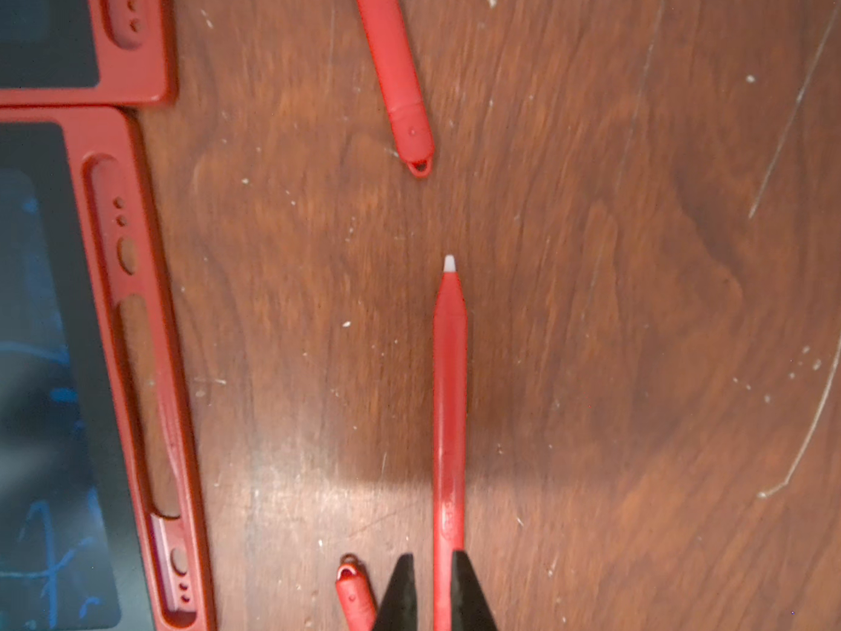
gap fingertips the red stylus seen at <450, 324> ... 57 mm
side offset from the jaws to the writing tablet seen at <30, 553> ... 116 mm left
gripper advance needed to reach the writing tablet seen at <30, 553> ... 15 mm
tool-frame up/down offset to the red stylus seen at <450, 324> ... 47 mm up
